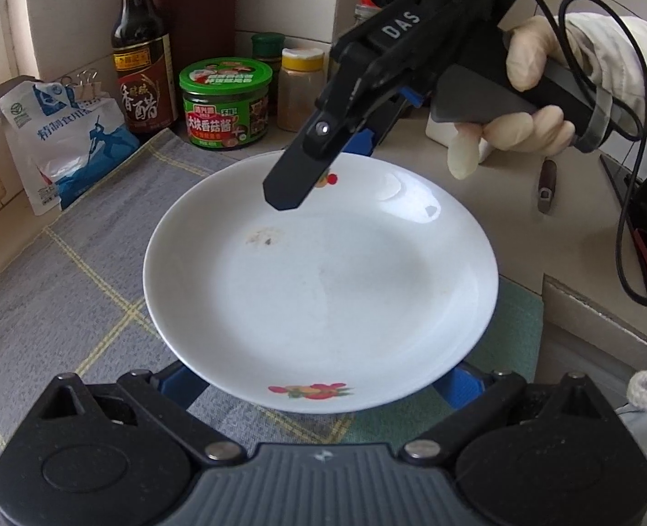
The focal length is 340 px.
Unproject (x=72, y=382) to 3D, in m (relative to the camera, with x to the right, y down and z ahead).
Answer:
(-0.071, 0.033, 0.073)

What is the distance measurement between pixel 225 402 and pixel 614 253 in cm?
46.0

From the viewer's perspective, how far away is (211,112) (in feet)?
1.007

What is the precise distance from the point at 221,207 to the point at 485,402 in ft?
0.547

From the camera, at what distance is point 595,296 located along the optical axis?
10.45 inches

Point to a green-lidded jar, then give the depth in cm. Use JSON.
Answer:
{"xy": [223, 102], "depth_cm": 30.1}

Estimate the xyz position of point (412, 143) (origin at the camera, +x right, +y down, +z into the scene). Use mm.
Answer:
(111, -150, 401)

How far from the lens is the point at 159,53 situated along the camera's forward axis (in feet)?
0.915

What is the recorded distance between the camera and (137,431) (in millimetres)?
59

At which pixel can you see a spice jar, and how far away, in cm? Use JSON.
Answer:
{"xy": [299, 88], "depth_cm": 34.6}

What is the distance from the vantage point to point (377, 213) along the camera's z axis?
0.211 m

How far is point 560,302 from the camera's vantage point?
266mm

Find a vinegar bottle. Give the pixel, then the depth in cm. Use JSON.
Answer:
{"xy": [142, 54], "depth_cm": 26.6}

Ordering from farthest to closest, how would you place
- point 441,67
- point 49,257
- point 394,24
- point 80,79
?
point 80,79 → point 49,257 → point 441,67 → point 394,24

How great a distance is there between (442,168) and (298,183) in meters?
0.280

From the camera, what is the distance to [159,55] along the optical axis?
281 mm

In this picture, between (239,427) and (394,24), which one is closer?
(394,24)

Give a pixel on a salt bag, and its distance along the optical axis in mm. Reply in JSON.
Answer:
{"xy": [65, 137], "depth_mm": 249}

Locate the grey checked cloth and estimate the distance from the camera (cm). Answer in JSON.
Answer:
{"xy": [75, 283], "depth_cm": 21.4}

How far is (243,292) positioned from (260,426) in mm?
76

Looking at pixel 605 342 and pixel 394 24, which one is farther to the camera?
pixel 605 342

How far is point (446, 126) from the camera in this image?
0.377 m
